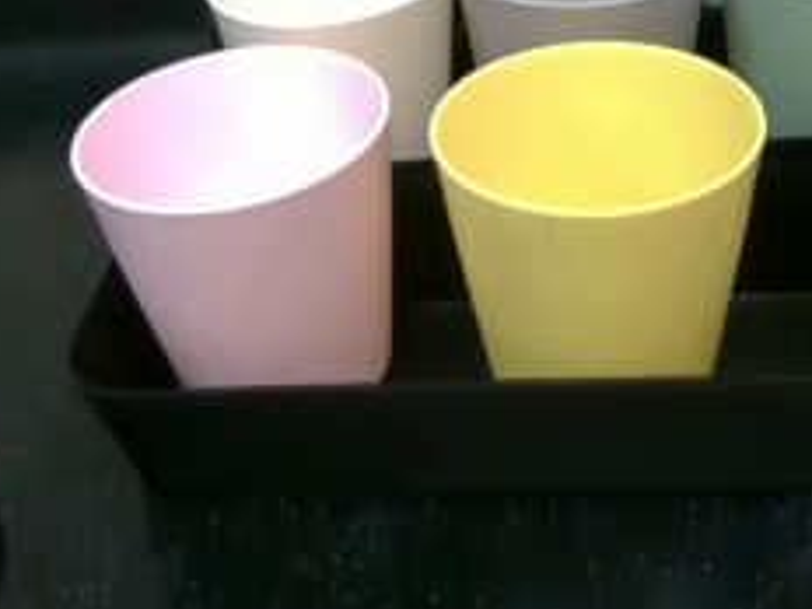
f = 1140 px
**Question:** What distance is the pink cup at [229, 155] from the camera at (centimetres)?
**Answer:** 31.2 cm.

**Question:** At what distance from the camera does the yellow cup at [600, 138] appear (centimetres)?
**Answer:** Maybe 30.7 cm.

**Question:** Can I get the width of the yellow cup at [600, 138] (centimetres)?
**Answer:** Around 6.8 cm, I'd say.

